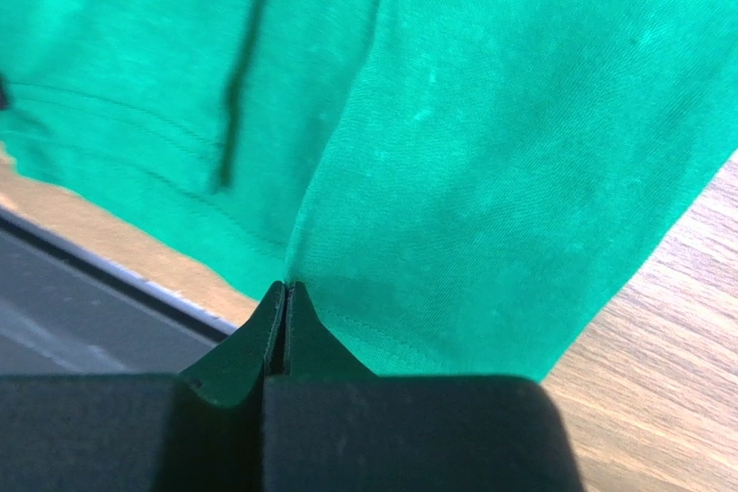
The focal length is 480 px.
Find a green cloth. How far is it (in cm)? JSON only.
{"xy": [427, 137], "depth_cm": 14.5}
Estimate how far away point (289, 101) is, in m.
0.16
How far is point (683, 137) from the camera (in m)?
0.13
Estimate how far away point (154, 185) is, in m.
0.18
